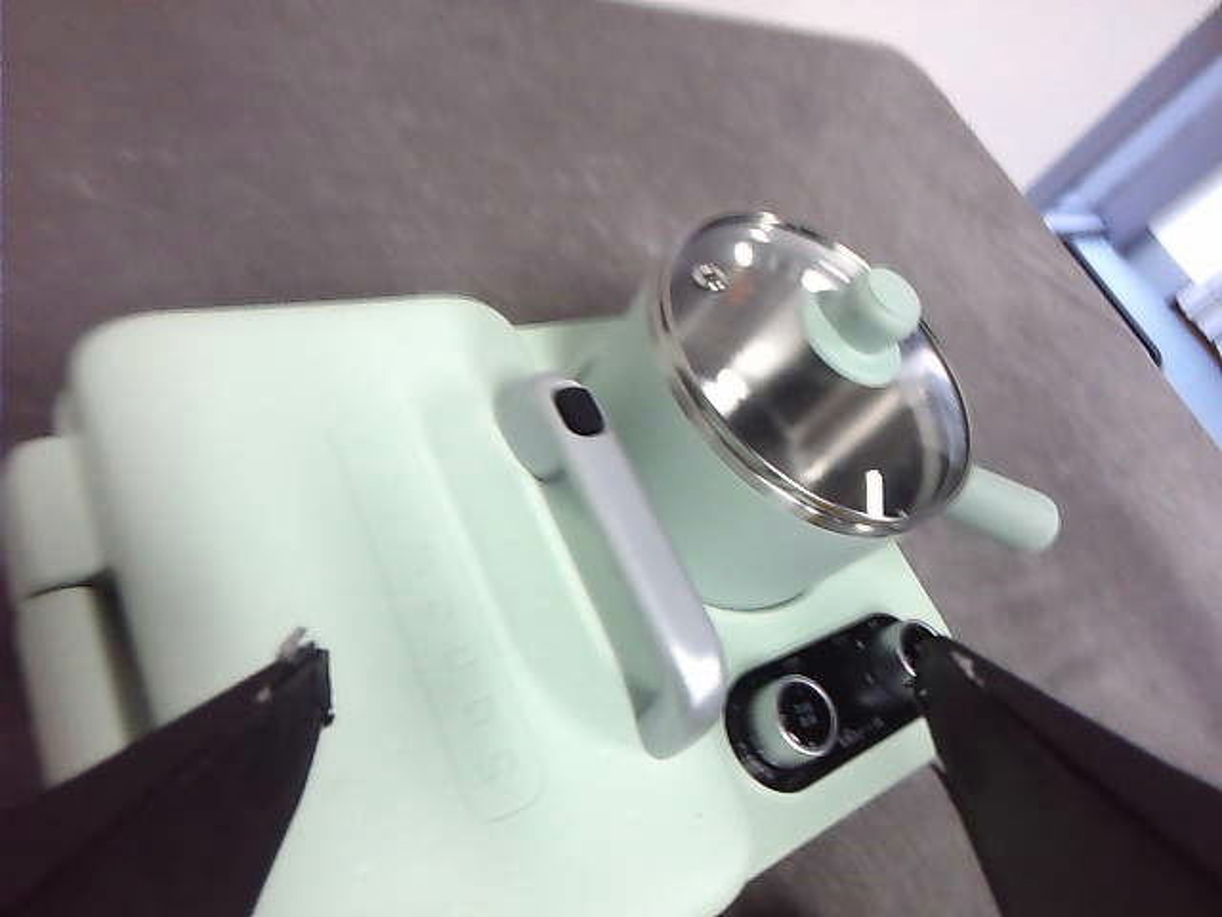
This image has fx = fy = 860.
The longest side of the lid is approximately 15 cm.
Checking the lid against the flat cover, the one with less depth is the flat cover.
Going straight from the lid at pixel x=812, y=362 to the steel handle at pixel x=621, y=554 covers 11 cm.
